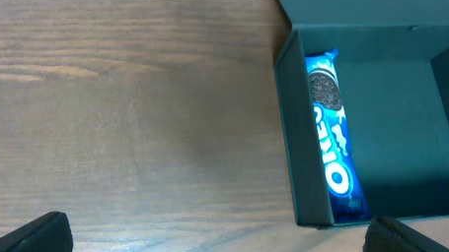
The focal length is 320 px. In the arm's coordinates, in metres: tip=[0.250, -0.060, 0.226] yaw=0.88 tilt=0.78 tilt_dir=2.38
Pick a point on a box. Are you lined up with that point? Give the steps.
Box: at (440, 154)
Going straight down, the gripper lands at: (194, 225)
Error right in the image: about 0.274 m
Error up in the image: about 0.077 m
Image right, in the arm's axes = (cos(yaw), sin(yaw)) = (cos(0.88), sin(0.88)) = (0.637, 0.771)
Image up, in the arm's axes = (-sin(yaw), cos(yaw)) = (-0.771, 0.637)
Move = error right * image right + error up * image up = 0.274 * (0.637, 0.771) + 0.077 * (-0.771, 0.637) = (0.115, 0.260) m
New position = tip + move = (0.250, -0.060) + (0.115, 0.260) = (0.365, 0.200) m
Length of the move = sqrt(0.115^2 + 0.260^2) = 0.284 m
Lined up (within 0.02 m)? 0.284 >= 0.02, so no
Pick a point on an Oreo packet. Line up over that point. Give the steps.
Oreo packet: at (349, 210)
Going straight down, the gripper lands at: (194, 225)
Error right in the image: about 0.143 m
Error up in the image: about 0.014 m
Image right, in the arm's axes = (cos(yaw), sin(yaw)) = (cos(0.88), sin(0.88)) = (0.637, 0.771)
Image up, in the arm's axes = (-sin(yaw), cos(yaw)) = (-0.771, 0.637)
Move = error right * image right + error up * image up = 0.143 * (0.637, 0.771) + 0.014 * (-0.771, 0.637) = (0.080, 0.119) m
New position = tip + move = (0.250, -0.060) + (0.080, 0.119) = (0.330, 0.059) m
Length of the move = sqrt(0.080^2 + 0.119^2) = 0.143 m
Lined up before moving (within 0.02 m)? 0.143 >= 0.02, so no
